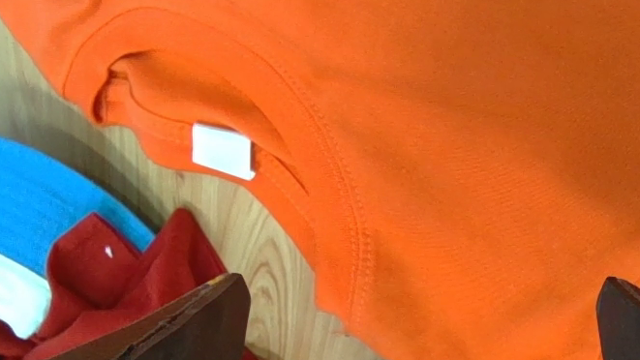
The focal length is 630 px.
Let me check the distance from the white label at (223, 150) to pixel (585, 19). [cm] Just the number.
16.7
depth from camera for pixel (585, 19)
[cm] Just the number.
18.4
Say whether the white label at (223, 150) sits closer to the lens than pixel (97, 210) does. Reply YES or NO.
YES.
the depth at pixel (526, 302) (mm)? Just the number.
232
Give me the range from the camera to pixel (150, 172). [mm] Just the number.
362
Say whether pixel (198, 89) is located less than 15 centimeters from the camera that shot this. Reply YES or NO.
NO.
